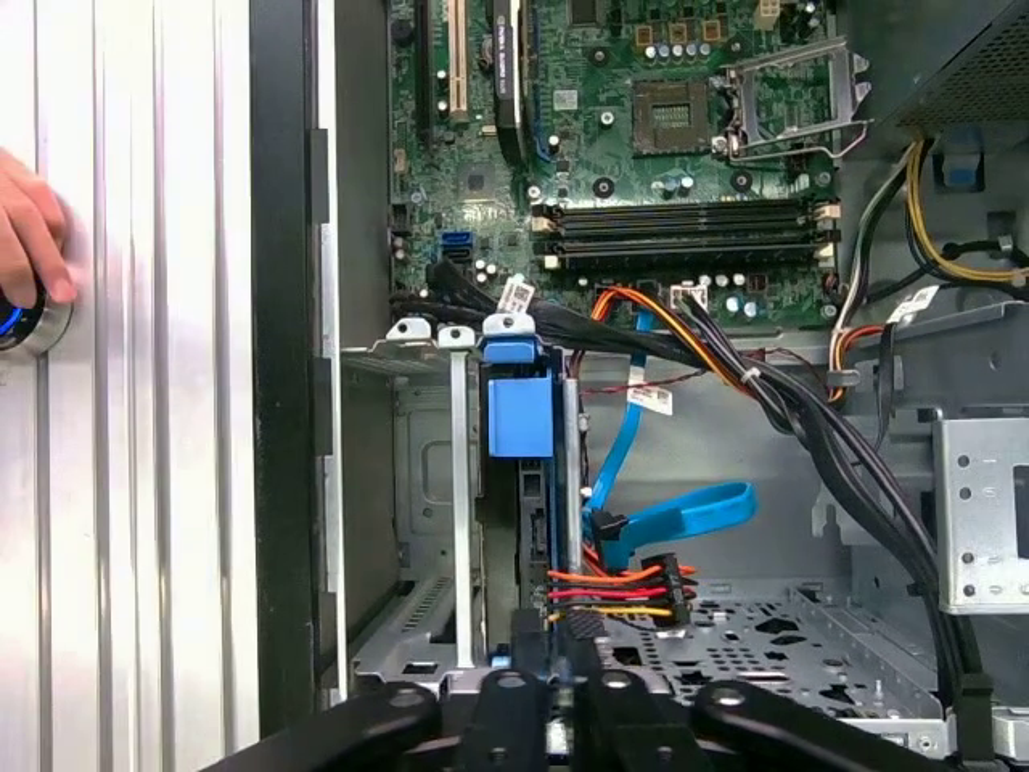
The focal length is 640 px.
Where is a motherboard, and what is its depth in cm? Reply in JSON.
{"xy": [569, 160], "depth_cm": 35.5}
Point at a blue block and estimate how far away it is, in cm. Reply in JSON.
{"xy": [520, 406], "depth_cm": 21.3}
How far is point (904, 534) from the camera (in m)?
0.23
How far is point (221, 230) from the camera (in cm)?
39.2
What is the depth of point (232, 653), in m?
0.38
